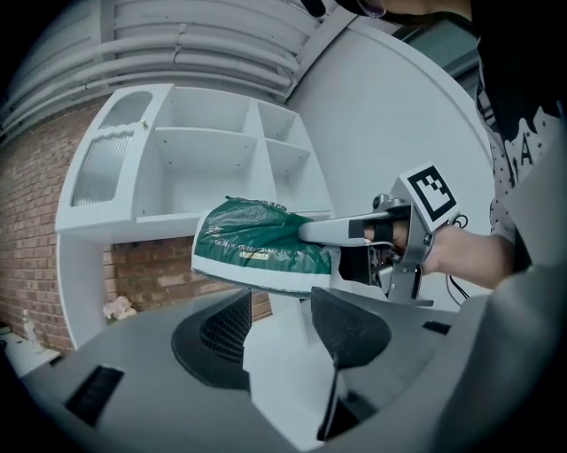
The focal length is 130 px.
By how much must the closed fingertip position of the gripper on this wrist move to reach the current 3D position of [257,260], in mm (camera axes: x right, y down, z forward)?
(-34, -17, 24)

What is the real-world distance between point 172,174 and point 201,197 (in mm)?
182

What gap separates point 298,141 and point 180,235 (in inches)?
30.41

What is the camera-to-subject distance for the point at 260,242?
0.469 ft

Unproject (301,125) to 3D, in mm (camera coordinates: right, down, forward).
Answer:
(111, -602, 690)

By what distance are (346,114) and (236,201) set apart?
1106 millimetres

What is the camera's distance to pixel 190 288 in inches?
18.98

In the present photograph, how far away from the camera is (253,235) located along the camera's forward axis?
0.15 metres

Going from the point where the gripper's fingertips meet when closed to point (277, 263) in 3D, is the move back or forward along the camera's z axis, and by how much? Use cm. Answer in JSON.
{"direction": "forward", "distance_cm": 2.2}

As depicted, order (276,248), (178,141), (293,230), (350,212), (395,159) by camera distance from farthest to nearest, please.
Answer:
1. (350,212)
2. (395,159)
3. (178,141)
4. (293,230)
5. (276,248)

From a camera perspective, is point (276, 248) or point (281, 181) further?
point (281, 181)

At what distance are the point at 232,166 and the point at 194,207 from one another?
0.870 feet

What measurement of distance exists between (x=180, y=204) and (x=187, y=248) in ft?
0.63

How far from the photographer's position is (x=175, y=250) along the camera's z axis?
49.0cm

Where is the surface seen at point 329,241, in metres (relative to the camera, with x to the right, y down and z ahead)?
(0.051, 0.017, 0.143)

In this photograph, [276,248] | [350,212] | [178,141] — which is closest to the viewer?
[276,248]

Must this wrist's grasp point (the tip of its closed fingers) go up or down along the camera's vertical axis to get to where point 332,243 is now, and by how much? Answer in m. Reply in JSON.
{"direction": "up", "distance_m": 0.033}

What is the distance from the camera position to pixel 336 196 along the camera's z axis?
3.107 ft

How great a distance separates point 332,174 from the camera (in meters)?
0.94

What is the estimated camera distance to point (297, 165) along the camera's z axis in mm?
710

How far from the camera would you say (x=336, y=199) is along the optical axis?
3.113ft

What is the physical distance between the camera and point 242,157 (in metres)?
0.56

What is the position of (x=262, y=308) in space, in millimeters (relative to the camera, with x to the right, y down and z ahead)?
(-96, 392, 569)

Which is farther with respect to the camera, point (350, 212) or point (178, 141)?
point (350, 212)

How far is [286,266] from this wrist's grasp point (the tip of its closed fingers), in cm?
2.4

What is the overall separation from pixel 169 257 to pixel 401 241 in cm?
72.0

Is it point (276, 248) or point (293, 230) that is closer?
point (276, 248)
